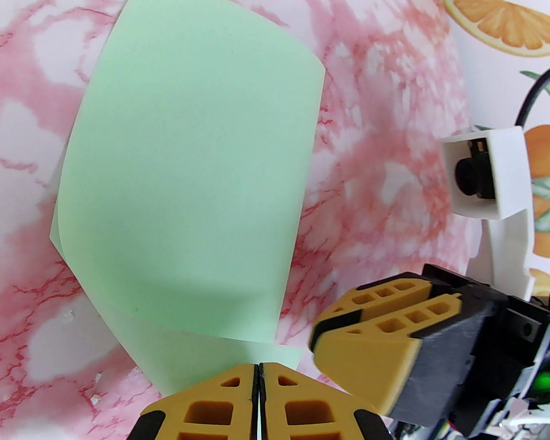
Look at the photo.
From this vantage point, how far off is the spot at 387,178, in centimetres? About 21.1 centimetres.
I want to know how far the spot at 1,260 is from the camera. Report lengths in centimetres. Approximately 6.2 centimetres.
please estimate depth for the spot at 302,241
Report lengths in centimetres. It's 15.0 centimetres away.
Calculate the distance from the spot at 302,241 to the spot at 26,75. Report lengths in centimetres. 13.3 centimetres
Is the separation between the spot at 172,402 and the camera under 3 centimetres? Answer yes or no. no
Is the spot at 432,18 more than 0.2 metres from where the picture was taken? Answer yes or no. yes
